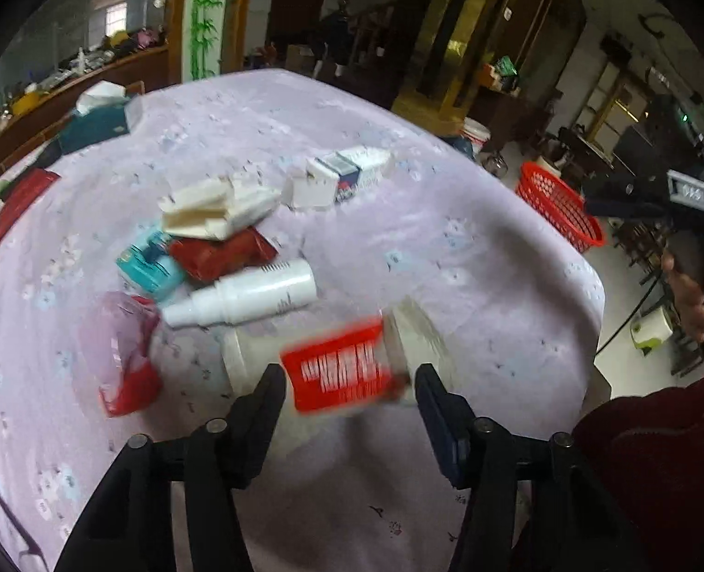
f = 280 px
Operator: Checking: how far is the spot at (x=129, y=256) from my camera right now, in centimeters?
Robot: around 16.1 cm
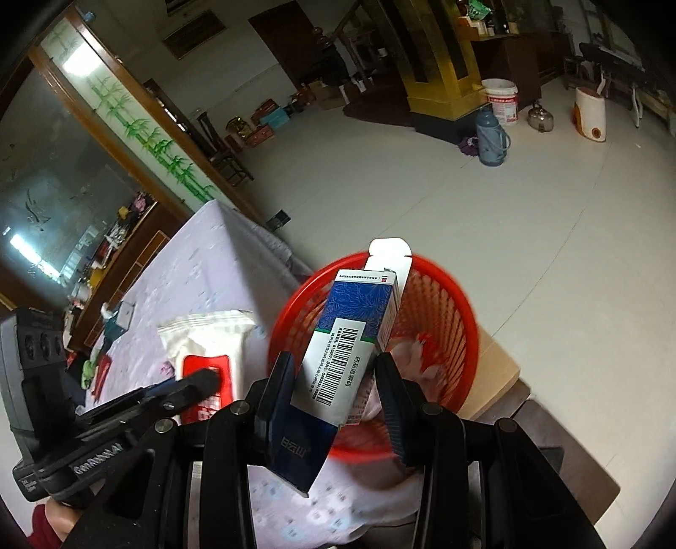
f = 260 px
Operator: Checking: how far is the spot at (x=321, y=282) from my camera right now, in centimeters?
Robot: around 29.3 cm
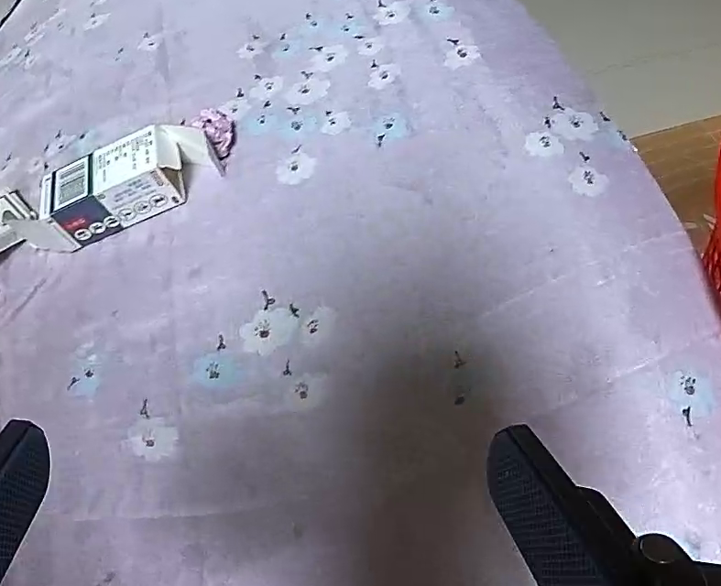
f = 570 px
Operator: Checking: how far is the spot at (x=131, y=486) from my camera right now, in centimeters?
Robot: around 22.4 cm
